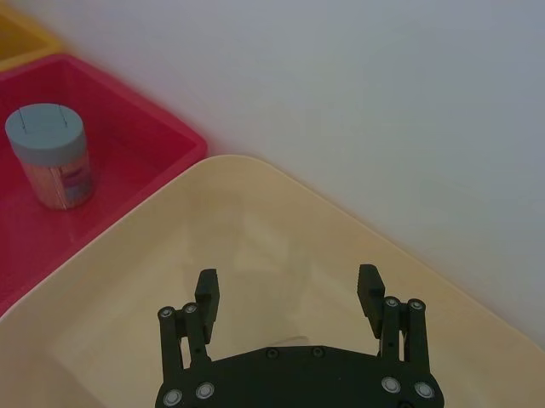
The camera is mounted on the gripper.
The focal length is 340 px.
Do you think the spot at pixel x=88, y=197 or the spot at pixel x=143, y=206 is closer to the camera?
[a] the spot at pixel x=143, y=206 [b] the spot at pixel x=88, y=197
a
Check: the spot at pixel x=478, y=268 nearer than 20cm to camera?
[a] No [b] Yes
a
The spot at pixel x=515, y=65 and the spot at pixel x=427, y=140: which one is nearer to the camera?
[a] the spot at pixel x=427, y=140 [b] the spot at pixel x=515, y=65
b
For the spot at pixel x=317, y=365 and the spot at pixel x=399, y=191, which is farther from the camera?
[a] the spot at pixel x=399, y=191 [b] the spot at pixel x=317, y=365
a
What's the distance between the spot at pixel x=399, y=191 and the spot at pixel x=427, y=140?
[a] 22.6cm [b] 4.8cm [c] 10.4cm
b
